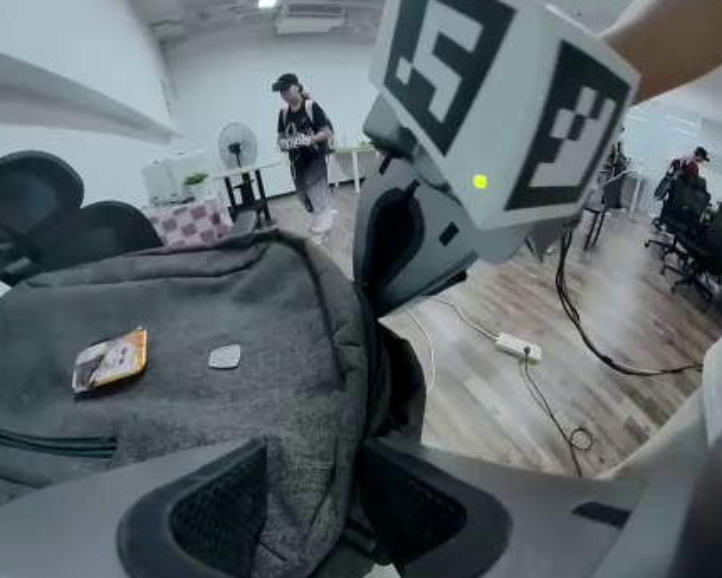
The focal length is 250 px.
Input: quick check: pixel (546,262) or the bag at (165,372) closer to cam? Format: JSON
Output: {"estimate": "bag at (165,372)"}
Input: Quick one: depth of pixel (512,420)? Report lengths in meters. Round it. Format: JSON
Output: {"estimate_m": 0.85}
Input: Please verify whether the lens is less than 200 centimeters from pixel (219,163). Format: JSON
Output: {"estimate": false}
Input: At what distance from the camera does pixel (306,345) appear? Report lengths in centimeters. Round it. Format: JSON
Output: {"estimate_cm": 14}
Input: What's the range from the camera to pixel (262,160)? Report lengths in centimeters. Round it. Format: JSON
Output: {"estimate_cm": 376}
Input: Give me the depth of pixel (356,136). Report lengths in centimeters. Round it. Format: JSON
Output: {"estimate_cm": 438}
